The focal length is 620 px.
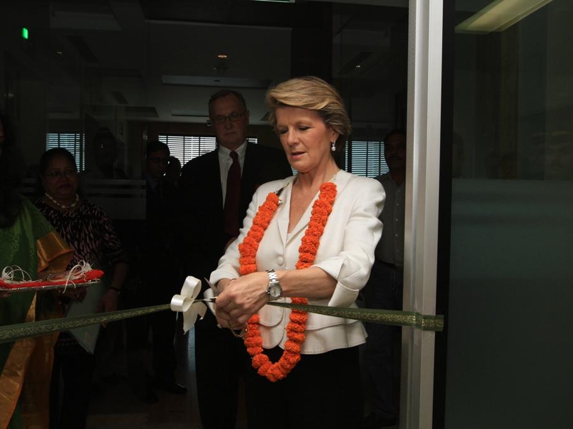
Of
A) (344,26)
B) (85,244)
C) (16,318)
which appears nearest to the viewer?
(16,318)

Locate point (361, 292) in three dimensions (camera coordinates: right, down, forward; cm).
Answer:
(40, 41, 328)

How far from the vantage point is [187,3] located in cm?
381

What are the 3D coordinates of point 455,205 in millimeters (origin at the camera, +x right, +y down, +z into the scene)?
(545, -30, 2008)

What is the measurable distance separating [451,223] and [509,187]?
0.82ft

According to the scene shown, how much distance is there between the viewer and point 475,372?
2125 mm

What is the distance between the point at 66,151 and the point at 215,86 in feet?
3.59

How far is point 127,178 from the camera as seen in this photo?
3.76m

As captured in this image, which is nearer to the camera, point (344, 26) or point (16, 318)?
point (16, 318)

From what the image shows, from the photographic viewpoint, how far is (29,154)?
11.6 ft

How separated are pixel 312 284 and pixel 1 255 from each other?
1.16 metres

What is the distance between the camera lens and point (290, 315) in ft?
6.13

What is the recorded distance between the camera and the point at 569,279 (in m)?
2.13

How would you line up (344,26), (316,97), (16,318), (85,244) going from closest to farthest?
(316,97) → (16,318) → (85,244) → (344,26)

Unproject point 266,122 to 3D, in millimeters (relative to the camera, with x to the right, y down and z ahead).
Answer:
(-120, -549, 3666)

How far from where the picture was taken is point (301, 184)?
2.04 m

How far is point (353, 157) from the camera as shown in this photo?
137 inches

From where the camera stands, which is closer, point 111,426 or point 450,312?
point 450,312

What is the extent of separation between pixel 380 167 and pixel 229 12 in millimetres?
1366

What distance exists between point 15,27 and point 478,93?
9.03 ft

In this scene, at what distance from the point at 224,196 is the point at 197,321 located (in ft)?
2.15

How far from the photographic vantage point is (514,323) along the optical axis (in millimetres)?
2115
